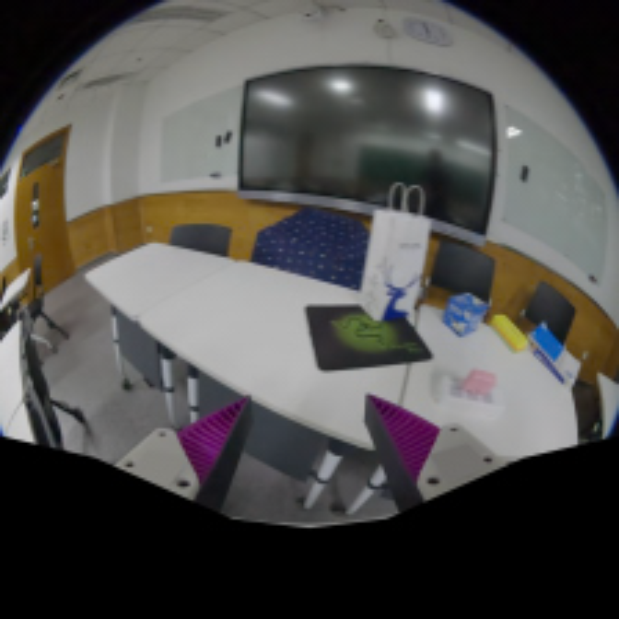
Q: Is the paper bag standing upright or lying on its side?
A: The paper bag is standing upright.
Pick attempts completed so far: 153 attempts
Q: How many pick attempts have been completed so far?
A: So far, 153 attempts have been completed.
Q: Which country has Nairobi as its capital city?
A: Nairobi is the capital of Kenya.
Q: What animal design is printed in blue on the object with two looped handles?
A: It has a blue deer with antlers printed on it.
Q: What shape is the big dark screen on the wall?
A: The screen is a wide rectangle.
Q: Tell me: point (x=338, y=479) or the white paper bag at (x=399, y=255), which is nearer the camera?
A: white paper bag at (x=399, y=255)
